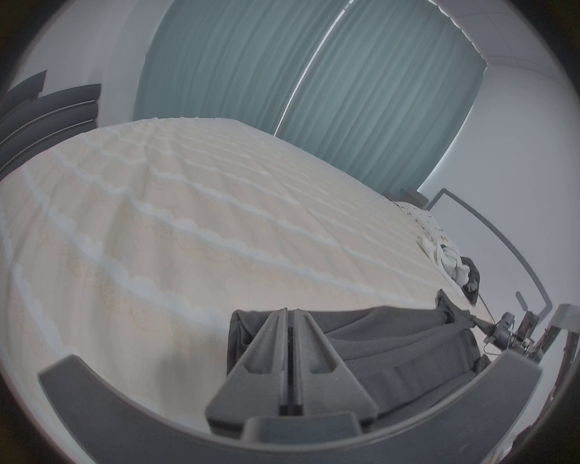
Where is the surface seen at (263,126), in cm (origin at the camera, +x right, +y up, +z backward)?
(-22.6, 93.3, -123.1)

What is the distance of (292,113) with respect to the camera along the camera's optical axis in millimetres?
1158

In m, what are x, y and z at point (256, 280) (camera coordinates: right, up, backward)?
(-0.030, -0.045, -0.141)

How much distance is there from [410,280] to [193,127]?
0.766m

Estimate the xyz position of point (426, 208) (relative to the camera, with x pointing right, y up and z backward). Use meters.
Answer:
(1.470, 0.244, -1.348)

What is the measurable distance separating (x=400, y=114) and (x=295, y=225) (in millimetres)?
1738

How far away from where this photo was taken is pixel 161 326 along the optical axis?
0.250 ft

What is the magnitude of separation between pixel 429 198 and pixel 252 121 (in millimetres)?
1985

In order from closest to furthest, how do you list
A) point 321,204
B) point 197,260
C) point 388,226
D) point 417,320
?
1. point 197,260
2. point 417,320
3. point 321,204
4. point 388,226

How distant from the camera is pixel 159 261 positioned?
0.107m

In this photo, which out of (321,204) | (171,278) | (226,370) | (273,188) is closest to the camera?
(226,370)

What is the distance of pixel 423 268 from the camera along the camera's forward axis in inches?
15.64

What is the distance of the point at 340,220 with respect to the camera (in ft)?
1.106

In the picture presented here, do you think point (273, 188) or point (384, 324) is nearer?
point (384, 324)

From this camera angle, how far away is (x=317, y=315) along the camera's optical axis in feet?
0.442

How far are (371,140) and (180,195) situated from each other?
5.442 feet

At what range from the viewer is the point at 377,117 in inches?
44.43

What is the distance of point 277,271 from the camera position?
0.524ft

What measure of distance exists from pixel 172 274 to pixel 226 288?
0.151 feet

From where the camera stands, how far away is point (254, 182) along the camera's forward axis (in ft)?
0.937

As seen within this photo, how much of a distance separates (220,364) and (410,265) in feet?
1.522

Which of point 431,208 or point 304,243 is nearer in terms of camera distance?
point 304,243

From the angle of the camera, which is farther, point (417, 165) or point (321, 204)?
point (417, 165)
